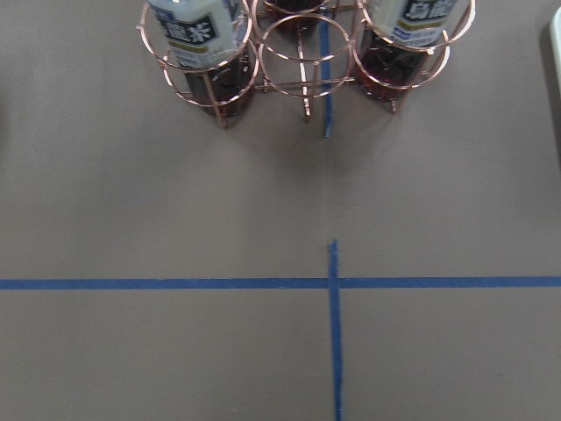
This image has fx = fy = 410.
Compute the depth of the spot at column 234, row 201 in camera coordinates. Give it in mm. No need to be exact. Digits only.
410
Looking at this photo, what's the depth of the spot at column 344, row 207? Give it in mm. No need to be exact. Digits only.
406
From the camera's point of view, is the spot at column 524, row 17 more than 180 millimeters away?
yes
Along the viewing direction, how far away is the spot at column 245, row 312? Give it in mm. No need to be exact. Digits only.
388
What's the distance from my viewpoint to the spot at column 317, row 158? Give it in mm. No need to be exact. Digits only.
416
From this vantage point, how far off is the spot at column 462, row 69? Give it in mm. No need to be exact. Digits only.
431
Tell me the distance from the viewpoint to the spot at column 494, row 88. Give it in mm. No need to be exact. Digits only.
426
